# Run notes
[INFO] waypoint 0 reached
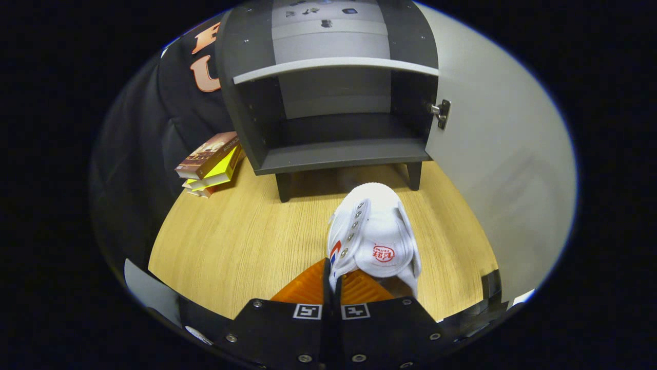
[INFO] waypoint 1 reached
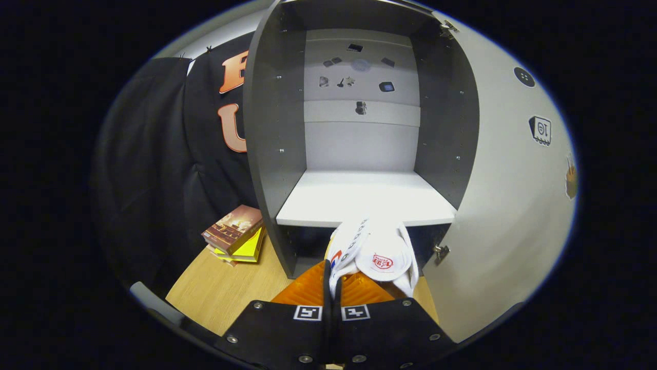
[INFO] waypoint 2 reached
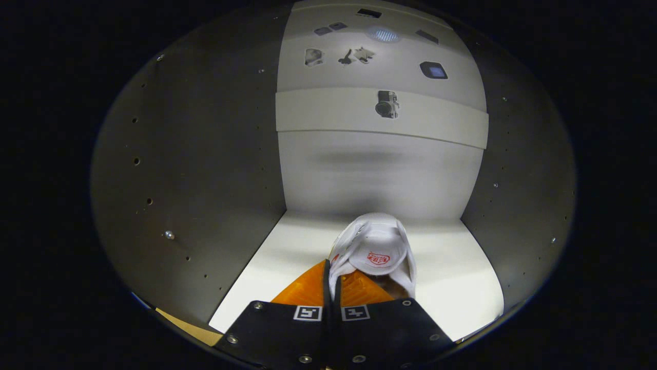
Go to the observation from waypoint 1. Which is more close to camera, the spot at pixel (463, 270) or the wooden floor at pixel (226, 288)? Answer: The spot at pixel (463, 270).
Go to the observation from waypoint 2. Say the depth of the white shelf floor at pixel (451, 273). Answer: About 14.3 centimetres.
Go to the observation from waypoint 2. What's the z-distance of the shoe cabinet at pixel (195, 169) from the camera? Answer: About 10.0 centimetres.
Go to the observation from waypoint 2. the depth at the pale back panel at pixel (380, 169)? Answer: About 23.3 centimetres.
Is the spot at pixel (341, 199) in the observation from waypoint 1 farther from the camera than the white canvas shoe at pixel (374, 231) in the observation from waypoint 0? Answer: Yes.
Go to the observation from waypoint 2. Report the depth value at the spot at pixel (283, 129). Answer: About 22.4 centimetres.
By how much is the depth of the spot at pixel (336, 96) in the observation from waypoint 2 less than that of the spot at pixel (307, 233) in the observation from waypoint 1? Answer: 29.3 centimetres.
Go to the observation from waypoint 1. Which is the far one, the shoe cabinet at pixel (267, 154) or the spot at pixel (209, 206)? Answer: The spot at pixel (209, 206).
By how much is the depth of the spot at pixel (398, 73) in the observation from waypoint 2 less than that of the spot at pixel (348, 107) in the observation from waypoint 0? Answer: 30.6 centimetres.
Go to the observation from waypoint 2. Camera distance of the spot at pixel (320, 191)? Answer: About 26.6 centimetres.
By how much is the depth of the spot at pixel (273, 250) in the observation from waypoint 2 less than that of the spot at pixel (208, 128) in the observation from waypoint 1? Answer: 40.6 centimetres.
